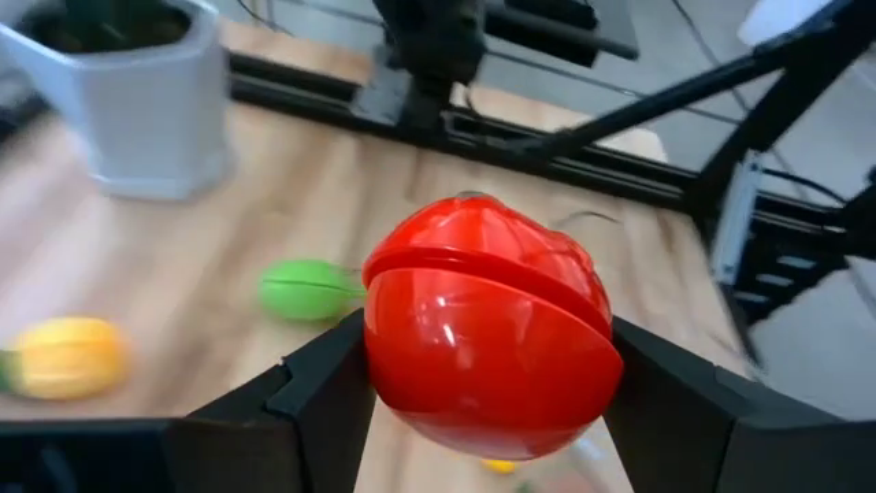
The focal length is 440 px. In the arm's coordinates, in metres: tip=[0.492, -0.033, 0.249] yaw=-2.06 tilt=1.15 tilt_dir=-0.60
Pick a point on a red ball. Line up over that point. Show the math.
Red ball: pixel (497, 367)
Spot straight below the gripper: (482, 328)
Offset right in the picture ≈ -0.007 m (measured parallel to the ground, though from here the point appears right of the landing spot)
Offset up in the picture ≈ -0.025 m
Picture right, in the arm's axes = (cos(yaw), sin(yaw)) = (cos(-2.06), sin(-2.06)) = (-0.470, -0.883)
Picture up, in the arm's axes = (-sin(yaw), cos(yaw)) = (0.883, -0.470)
Move = offset right × picture right + offset up × picture up = -0.007 × (-0.470, -0.883) + (-0.025) × (0.883, -0.470) = (-0.019, 0.018) m
Target = tip + move = (0.492, -0.033) + (-0.019, 0.018) = (0.473, -0.015) m
Distance to move = √((-0.019)² + 0.018²) = 0.026 m
Lined up before the move (within 0.02 m)? 0.026 ≥ 0.02, so no
